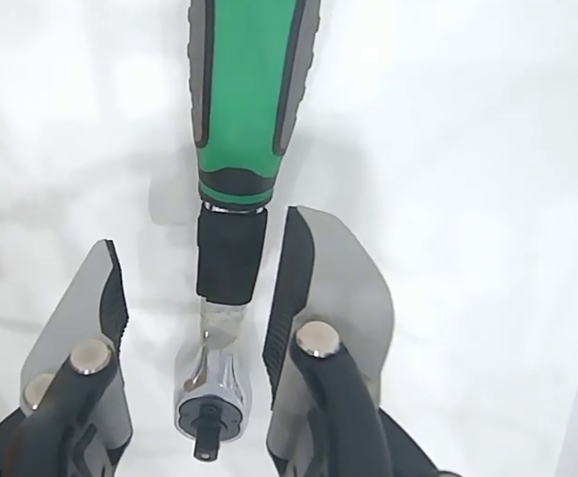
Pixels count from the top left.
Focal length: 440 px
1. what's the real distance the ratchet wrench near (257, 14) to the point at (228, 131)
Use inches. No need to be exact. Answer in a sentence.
The segment joining the ratchet wrench near (257, 14) and the point at (228, 131) has a length of 1 inch.
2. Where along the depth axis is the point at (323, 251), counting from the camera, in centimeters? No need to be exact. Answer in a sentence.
The camera is separated from the point at (323, 251) by 11 centimeters.
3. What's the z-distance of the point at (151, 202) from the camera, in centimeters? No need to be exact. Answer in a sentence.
The point at (151, 202) has a depth from the camera of 14 centimeters.
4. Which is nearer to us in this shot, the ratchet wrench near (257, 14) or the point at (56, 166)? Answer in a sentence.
Between the ratchet wrench near (257, 14) and the point at (56, 166), the lens is nearest to the ratchet wrench near (257, 14).
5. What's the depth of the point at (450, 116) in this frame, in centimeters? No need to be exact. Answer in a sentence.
The point at (450, 116) has a depth from the camera of 13 centimeters.
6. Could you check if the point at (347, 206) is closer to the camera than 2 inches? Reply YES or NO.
NO
